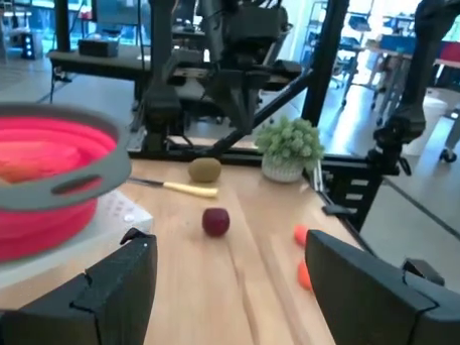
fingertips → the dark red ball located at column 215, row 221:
0.410 m
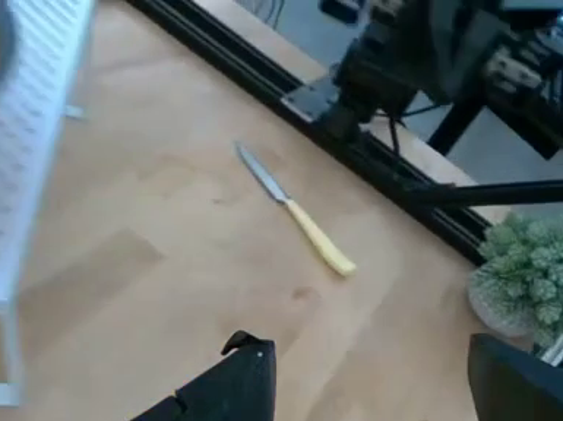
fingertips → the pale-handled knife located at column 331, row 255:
0.399 m
